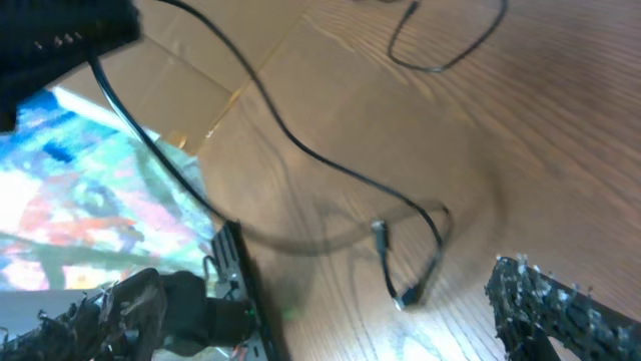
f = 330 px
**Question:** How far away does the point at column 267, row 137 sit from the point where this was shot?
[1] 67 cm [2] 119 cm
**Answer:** 1

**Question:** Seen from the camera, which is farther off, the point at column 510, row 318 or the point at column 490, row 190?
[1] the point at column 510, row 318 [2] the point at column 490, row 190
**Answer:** 2

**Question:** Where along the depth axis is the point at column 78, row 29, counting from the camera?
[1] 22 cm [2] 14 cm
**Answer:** 2

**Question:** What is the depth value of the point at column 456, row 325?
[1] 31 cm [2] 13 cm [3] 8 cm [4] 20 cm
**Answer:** 1

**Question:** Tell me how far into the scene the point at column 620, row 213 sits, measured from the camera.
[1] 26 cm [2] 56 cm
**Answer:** 1

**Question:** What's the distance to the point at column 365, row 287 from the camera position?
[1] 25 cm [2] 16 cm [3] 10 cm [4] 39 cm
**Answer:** 4

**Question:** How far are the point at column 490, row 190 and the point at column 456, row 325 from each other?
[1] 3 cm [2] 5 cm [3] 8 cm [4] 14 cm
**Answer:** 4

